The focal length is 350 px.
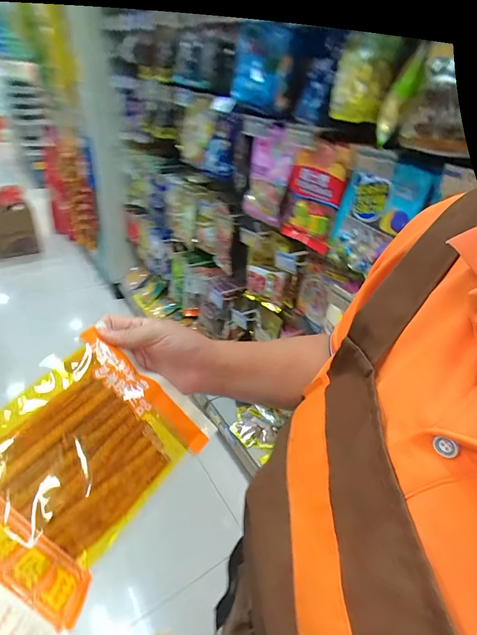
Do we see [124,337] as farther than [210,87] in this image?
No

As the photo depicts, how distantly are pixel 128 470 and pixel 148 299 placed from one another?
1.776m

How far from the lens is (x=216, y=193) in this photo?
4.609ft

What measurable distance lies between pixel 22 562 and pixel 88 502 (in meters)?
0.055

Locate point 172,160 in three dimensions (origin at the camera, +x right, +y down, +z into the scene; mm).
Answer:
(-318, -754, 1692)

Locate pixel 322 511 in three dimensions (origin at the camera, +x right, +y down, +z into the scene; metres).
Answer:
(0.056, 0.132, 0.238)

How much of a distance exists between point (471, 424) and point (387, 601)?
0.099m

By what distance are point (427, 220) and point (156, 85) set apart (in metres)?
1.396

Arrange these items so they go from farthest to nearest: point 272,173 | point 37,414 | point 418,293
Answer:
point 272,173 → point 37,414 → point 418,293

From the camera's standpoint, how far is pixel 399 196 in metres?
0.690

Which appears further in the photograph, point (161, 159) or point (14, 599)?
point (161, 159)

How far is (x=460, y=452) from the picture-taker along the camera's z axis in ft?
0.562

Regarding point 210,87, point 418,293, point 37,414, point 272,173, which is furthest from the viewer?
point 210,87

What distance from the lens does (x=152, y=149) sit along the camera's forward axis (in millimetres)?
1798

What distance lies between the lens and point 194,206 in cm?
139.9

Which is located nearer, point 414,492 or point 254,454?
point 414,492

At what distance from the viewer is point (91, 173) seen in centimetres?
202.3

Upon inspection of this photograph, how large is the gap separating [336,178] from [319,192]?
6.5cm

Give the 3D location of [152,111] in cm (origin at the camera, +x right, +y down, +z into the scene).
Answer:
(-38.9, -92.8, 158.9)

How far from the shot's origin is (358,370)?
0.268 meters

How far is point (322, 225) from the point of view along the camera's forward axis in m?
0.873

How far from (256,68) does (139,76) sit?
30.41 inches

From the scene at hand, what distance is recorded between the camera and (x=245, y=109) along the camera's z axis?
3.345 ft
